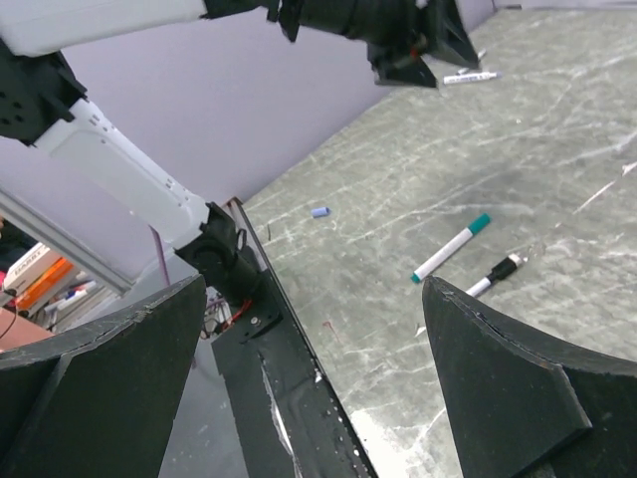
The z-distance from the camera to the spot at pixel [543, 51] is 660 millimeters.
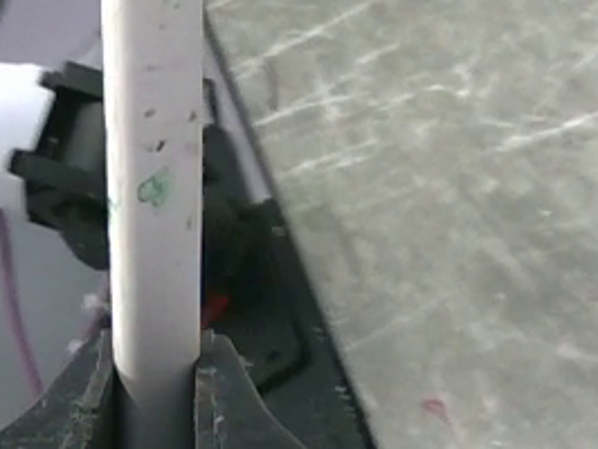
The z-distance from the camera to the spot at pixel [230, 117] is 590 millimeters.
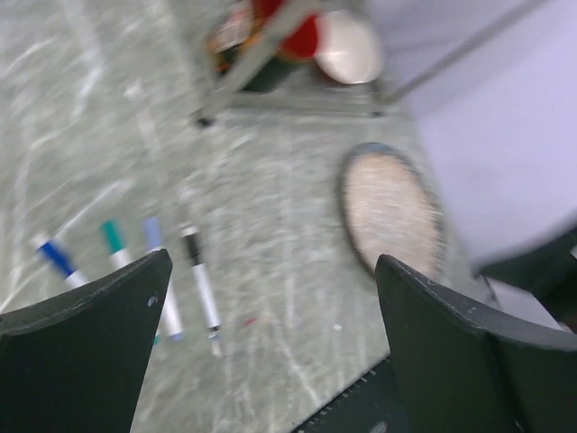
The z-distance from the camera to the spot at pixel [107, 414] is 98 millimeters.
